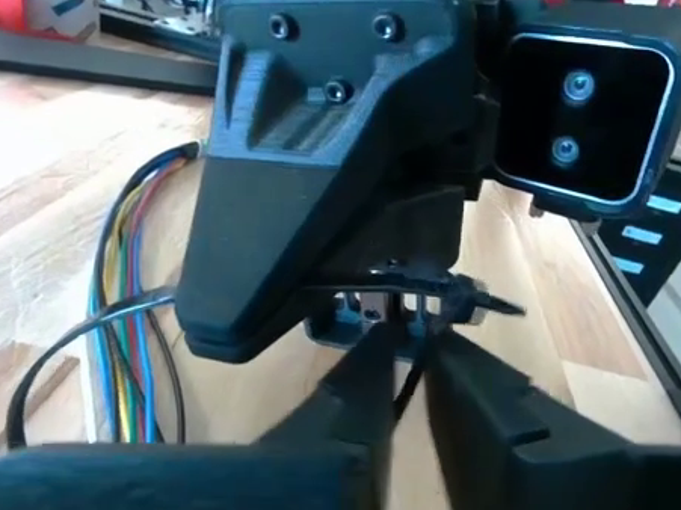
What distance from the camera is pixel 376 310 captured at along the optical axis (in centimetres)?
16.5

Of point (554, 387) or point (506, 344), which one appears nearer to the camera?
point (554, 387)

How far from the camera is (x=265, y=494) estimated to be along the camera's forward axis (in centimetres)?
3.5

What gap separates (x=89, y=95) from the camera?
1.299 ft

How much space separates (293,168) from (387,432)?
0.052m

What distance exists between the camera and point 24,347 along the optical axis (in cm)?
17.6

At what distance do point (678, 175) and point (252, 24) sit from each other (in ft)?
1.936

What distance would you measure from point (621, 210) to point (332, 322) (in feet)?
0.357

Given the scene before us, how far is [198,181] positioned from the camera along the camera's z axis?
31.1 cm

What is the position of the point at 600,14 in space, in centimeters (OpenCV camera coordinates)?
(6.7, -6.2, 12.3)

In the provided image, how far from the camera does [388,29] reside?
4.14 inches

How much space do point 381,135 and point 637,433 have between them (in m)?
0.184

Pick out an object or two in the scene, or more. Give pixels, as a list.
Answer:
- cables [127, 311]
- thin black zip tie strand [408, 390]

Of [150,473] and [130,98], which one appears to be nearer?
[150,473]

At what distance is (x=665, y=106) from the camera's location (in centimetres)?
11.7

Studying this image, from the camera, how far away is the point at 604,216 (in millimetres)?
139

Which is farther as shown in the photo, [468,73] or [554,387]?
[554,387]

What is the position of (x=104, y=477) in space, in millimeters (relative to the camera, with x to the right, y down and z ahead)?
(-17, 16, 35)
